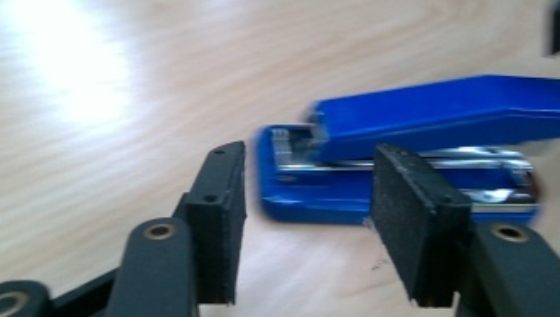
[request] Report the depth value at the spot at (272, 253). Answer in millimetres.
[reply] 141mm
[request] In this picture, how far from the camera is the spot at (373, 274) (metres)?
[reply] 0.142m
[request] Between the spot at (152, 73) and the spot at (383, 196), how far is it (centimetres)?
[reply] 15.9cm
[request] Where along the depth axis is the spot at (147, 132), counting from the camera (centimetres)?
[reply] 17.4cm
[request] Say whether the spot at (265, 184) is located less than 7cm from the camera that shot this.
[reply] nope
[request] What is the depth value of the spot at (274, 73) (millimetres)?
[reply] 225mm
